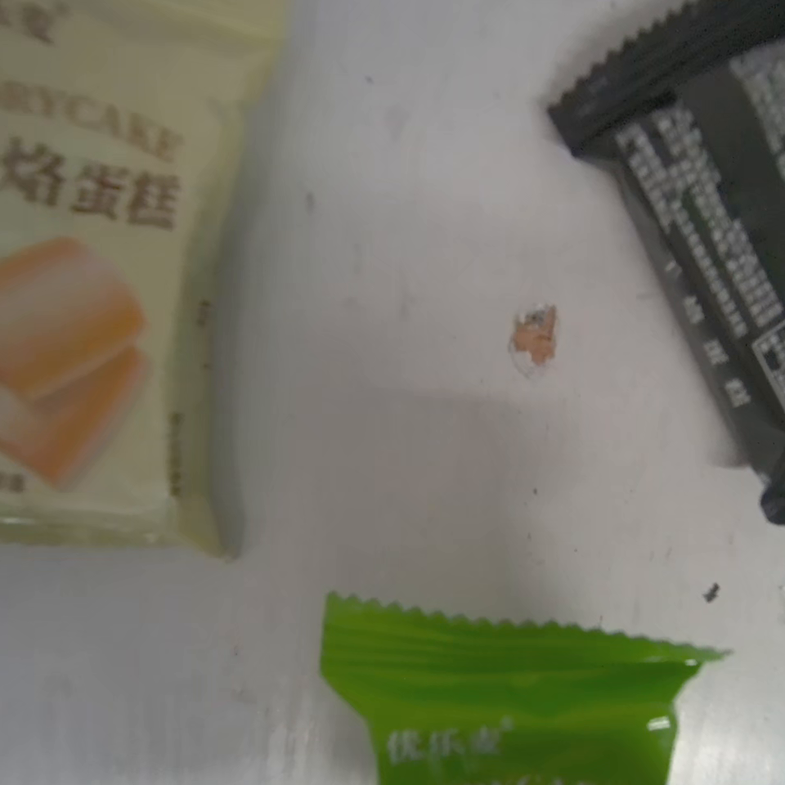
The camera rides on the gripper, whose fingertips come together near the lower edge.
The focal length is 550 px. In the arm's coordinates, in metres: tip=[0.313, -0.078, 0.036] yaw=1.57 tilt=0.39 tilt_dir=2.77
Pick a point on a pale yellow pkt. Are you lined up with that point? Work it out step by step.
Pale yellow pkt: at (42, 267)
Where the gripper would land: (473, 782)
Offset right in the picture ~ -0.063 m
Offset up in the picture ~ 0.080 m
Picture right, in the arm's axes = (cos(yaw), sin(yaw)) = (cos(1.57), sin(1.57)) = (0.001, 1.000)
Picture up, in the arm's axes = (-sin(yaw), cos(yaw)) = (-1.000, 0.001)
Move = offset right * picture right + offset up * picture up = -0.063 * (0.001, 1.000) + 0.080 * (-1.000, 0.001) = (-0.080, -0.063) m
Target = tip + move = (0.313, -0.078) + (-0.080, -0.063) = (0.233, -0.141) m
Distance to move = sqrt((-0.080)**2 + (-0.063)**2) = 0.102 m
Lined up (within 0.02 m)? 0.102 >= 0.02, so no
